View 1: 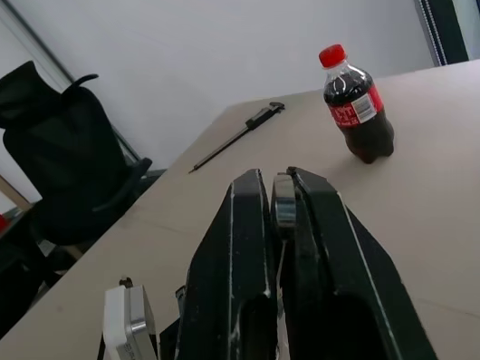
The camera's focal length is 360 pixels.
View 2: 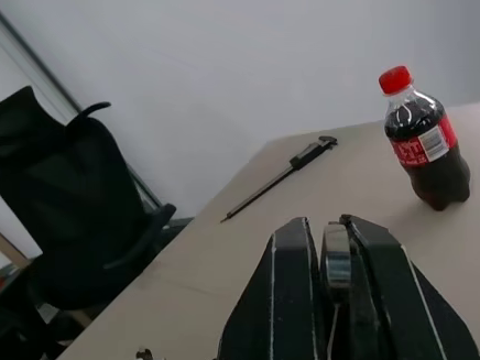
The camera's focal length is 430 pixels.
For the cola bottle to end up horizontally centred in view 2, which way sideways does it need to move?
Left.

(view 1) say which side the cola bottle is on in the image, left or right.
Right.

